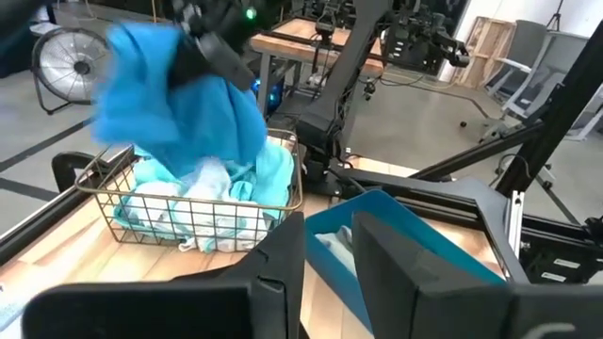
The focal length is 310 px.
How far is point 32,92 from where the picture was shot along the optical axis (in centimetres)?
243.3

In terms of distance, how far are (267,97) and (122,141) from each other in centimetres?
164.1

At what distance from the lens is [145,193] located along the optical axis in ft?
1.267

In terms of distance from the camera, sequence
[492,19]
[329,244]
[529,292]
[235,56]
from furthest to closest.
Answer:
1. [492,19]
2. [329,244]
3. [235,56]
4. [529,292]

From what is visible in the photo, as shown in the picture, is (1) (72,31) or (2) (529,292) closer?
(2) (529,292)

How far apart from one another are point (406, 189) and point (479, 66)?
195.07 inches

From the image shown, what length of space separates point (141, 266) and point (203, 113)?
232mm

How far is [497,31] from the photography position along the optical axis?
424.1cm

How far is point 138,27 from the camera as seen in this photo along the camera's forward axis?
0.997 feet

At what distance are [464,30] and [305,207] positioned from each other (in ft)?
16.337

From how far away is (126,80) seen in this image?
31.4 cm

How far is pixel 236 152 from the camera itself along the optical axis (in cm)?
44.2

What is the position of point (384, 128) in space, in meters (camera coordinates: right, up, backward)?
(0.802, 0.433, -3.007)

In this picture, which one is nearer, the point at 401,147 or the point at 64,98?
the point at 64,98

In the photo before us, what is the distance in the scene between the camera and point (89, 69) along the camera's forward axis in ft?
7.335

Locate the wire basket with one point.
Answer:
[203, 212]

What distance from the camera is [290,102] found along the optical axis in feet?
8.096

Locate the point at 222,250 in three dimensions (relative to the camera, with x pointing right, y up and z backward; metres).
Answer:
(-0.121, -0.118, -0.458)
